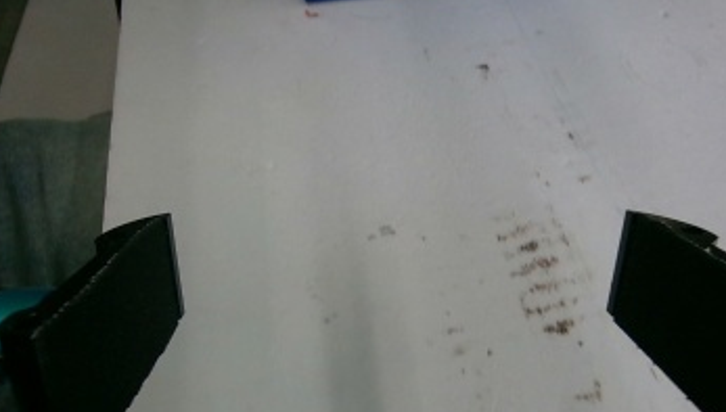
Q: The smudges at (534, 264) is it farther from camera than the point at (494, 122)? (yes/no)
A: No.
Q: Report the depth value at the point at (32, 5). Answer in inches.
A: 51.2 inches.
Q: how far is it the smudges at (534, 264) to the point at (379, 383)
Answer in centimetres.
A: 10.7 centimetres.
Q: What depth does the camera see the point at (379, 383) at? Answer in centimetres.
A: 22.6 centimetres.
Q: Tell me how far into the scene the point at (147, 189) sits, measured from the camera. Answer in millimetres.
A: 274 millimetres.
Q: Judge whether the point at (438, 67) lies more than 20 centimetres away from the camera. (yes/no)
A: Yes.
